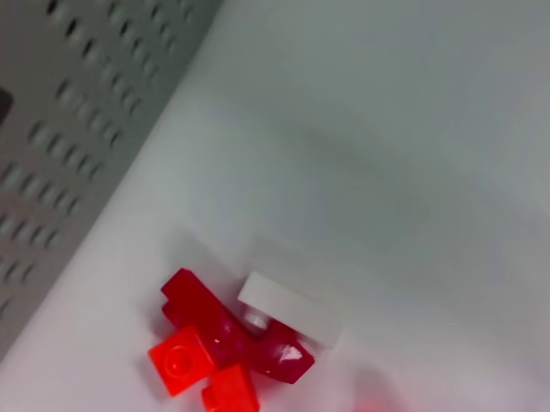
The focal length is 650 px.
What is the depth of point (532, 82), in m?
0.217
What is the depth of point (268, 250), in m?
0.207
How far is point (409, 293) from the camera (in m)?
0.203
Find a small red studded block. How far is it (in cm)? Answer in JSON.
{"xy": [182, 363], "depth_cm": 19.1}
